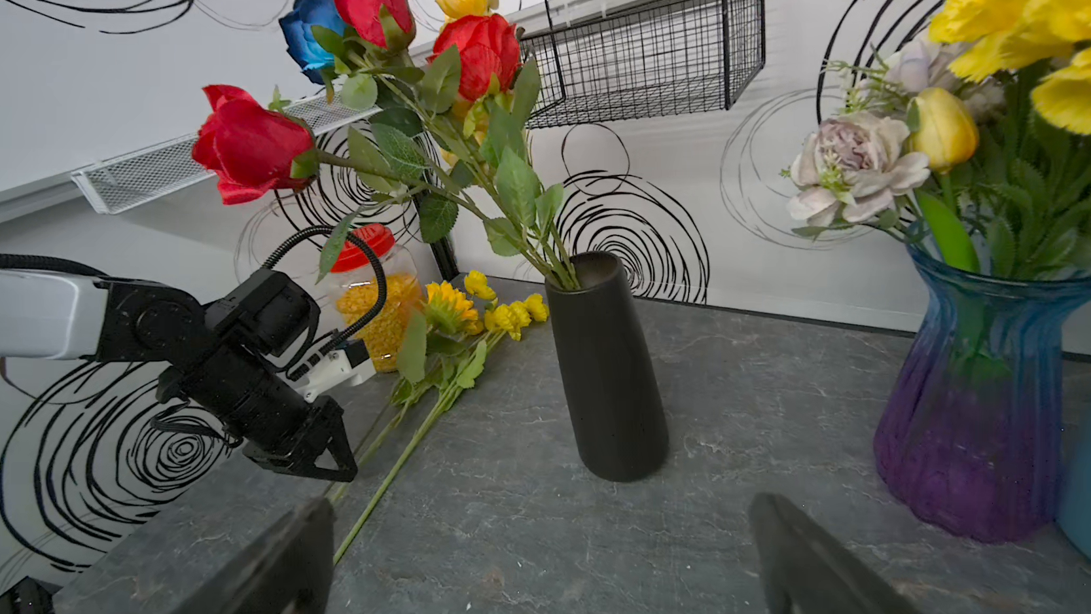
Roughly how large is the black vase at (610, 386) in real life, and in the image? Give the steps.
True size ≈ 21.6 cm
Endpoints: (579, 254), (632, 480)
Size in the image = √((632 − 579)² + (480 − 254)²) = 232 px
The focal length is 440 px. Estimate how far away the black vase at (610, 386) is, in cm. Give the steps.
Distance = focal length × true size / size in the image = 440 × 21.6 / 232 = 41.0 cm
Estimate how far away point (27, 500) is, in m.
0.54
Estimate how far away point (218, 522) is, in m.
0.54
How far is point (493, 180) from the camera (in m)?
0.37
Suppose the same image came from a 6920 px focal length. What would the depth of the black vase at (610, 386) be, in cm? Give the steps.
Distance = focal length × true size / size in the image = 6920 × 21.6 / 232 = 644.3 cm
